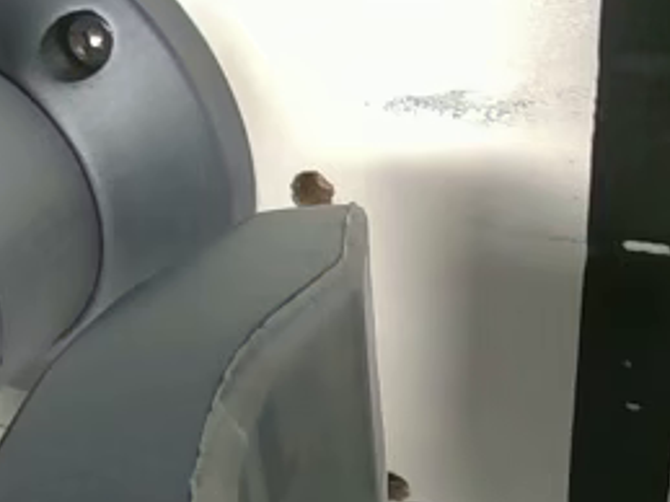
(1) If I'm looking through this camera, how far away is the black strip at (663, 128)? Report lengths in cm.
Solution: 17
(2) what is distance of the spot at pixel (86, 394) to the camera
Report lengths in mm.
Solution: 88
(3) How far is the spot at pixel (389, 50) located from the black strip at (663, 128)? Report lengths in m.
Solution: 0.05
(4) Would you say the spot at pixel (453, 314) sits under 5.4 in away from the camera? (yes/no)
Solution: no
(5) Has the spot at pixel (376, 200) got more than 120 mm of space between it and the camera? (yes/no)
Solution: yes
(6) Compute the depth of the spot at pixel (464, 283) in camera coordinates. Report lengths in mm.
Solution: 193
